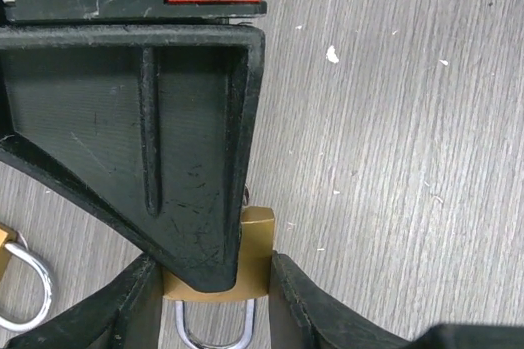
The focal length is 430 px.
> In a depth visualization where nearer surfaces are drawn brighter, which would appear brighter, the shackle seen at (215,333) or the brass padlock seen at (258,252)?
the brass padlock
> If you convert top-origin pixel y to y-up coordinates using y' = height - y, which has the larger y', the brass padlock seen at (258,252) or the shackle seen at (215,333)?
the brass padlock
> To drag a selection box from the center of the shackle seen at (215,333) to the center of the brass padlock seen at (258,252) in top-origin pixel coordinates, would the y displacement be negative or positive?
negative
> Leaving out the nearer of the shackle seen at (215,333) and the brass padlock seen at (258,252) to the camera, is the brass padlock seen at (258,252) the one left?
no
